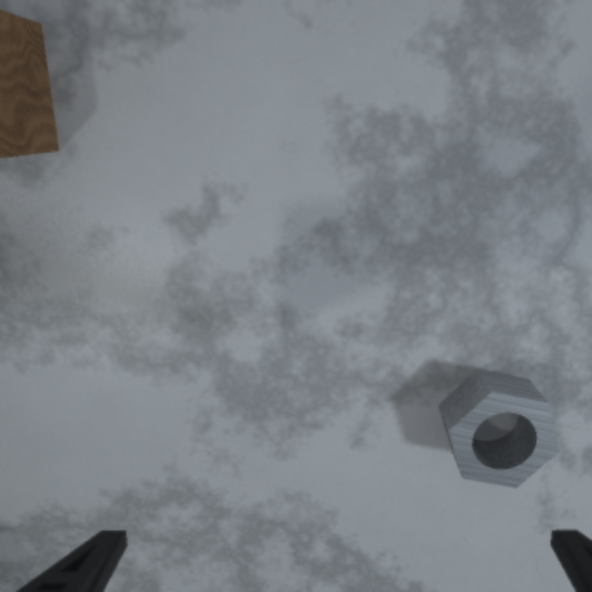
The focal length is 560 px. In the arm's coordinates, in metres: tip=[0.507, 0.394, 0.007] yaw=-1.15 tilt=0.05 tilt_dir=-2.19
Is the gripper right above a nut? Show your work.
Nut: at (509, 449)
Going straight down, the gripper lands at: (330, 376)
Gap right in the picture ≈ 0.072 m
Gap up in the picture ≈ -0.029 m
Picture right, in the arm's axes = (cos(yaw), sin(yaw)) = (cos(-1.15), sin(-1.15)) = (0.408, -0.913)
Picture up, in the arm's axes = (-sin(yaw), cos(yaw)) = (0.913, 0.408)
Move = gap right × picture right + gap up × picture up = 0.072 × (0.408, -0.913) + (-0.029) × (0.913, 0.408) = (0.003, -0.078) m
Target = tip + move = (0.507, 0.394) + (0.003, -0.078) = (0.510, 0.316) m
Distance to move = √(0.003² + (-0.078)²) = 0.078 m
Lined up (within 0.02 m)? 0.078 ≥ 0.02, so no
